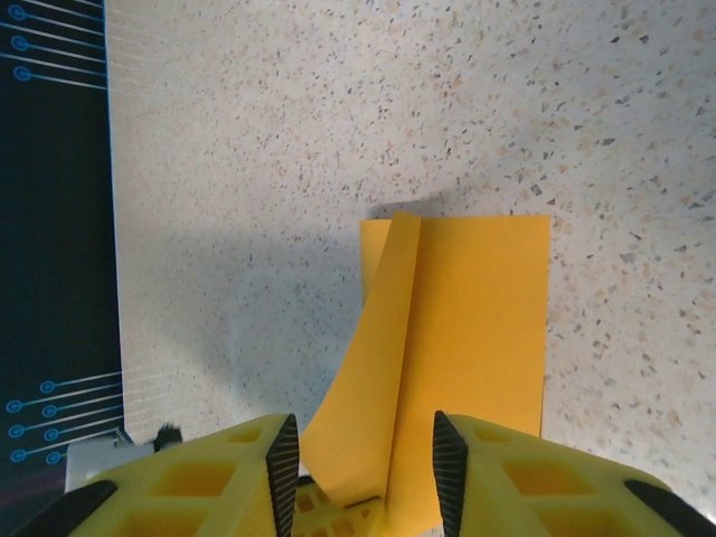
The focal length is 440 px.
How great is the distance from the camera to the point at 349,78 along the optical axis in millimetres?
236

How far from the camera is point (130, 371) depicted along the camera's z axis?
61.3 cm

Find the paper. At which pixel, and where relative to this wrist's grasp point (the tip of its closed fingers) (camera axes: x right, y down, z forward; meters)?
[480, 324], offset (0.050, -0.013, 0.093)

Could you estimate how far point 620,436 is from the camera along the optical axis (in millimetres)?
149

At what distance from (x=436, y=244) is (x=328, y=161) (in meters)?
0.092

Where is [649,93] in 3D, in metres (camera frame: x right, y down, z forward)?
(0.091, -0.056, 0.135)

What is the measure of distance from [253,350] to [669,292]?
275mm

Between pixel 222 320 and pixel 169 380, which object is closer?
pixel 222 320

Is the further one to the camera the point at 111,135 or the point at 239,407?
the point at 111,135

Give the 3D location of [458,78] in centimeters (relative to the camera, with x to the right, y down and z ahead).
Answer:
(4.2, -8.3, 18.6)

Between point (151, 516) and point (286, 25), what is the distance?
289 millimetres

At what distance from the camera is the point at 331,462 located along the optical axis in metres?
0.186

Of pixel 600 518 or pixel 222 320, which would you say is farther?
pixel 222 320

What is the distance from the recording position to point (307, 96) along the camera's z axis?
0.265 metres

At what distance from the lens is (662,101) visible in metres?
0.133

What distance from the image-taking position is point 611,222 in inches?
5.75

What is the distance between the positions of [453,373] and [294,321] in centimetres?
12.8

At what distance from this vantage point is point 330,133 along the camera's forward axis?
25.1 centimetres
